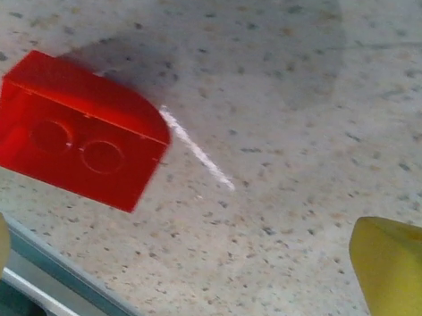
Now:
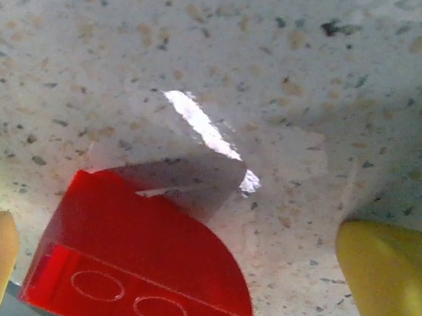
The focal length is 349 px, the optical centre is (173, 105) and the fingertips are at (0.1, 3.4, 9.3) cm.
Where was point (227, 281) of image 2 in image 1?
[151, 120]
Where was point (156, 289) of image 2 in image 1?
[95, 130]
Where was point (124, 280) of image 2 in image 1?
[71, 126]
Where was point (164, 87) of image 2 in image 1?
out of view
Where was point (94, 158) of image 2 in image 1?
[45, 47]
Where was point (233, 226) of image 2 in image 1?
[162, 101]
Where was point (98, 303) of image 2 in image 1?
[53, 159]
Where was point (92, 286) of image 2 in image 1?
[47, 139]
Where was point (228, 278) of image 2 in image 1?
[152, 119]
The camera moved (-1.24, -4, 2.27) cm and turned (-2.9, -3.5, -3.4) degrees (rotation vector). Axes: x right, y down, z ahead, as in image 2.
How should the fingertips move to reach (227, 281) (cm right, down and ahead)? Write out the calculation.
Same point in image 1: (151, 120)
Lens distortion: small
Corrected for the turn = (151, 120) rotated by (2.9, 3.5, 3.4) degrees = (172, 102)
Shift in y = 102 - 281 = -179 px
Pixels from centre = 102 - 105 = -3 px
Depth = (focal length · move down - pixels from centre · move ahead) / shift = (349 · (-4) - (-3) · 2.27) / (-179) = (-1396 - (-6.81)) / (-179) = -1389.19 / (-179) = 7.8 cm
Right of the camera = (x - centre x) · depth / focal length = (227 - 173) · 7.8 / 349 = 1.2 cm
Down from the camera = (y - centre y) · depth / focal length = (281 - 105) · 7.8 / 349 = 3.9 cm
From the fingertips = (right, down, depth) - fingertips = (1.2, 3.9, 7.8) - (0.1, 3.4, 9.3) = (1.1, 0.5, -1.5) cm
Between the fingers? yes
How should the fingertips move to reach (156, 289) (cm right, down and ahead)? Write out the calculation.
Same point in image 1: (95, 130)
Lens distortion: small
Corrected for the turn = (95, 130) rotated by (2.9, 3.5, 3.4) degrees = (116, 108)
Shift in y = 108 - 289 = -181 px
Pixels from centre = 108 - 105 = 3 px
Depth = (focal length · move down - pixels from centre · move ahead) / shift = (349 · (-4) - 3 · 2.27) / (-181) = (-1396 - 6.81) / (-181) = -1402.81 / (-181) = 7.8 cm
Right of the camera = (x - centre x) · depth / focal length = (156 - 173) · 7.8 / 349 = -0.4 cm
Down from the camera = (y - centre y) · depth / focal length = (289 - 105) · 7.8 / 349 = 4.1 cm
From the fingertips = (right, down, depth) - fingertips = (-0.4, 4.1, 7.8) - (0.1, 3.4, 9.3) = (-0.5, 0.7, -1.5) cm
Between the fingers? yes
